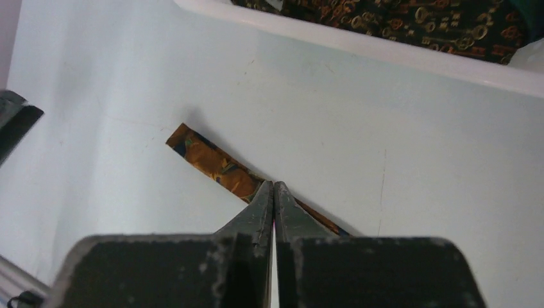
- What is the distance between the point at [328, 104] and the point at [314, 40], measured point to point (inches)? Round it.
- 4in
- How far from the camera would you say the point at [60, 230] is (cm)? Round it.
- 45cm
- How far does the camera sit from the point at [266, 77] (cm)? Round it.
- 33cm
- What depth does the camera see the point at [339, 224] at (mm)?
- 298mm
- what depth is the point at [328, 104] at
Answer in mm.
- 304mm
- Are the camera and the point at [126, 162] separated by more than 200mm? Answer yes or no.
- yes
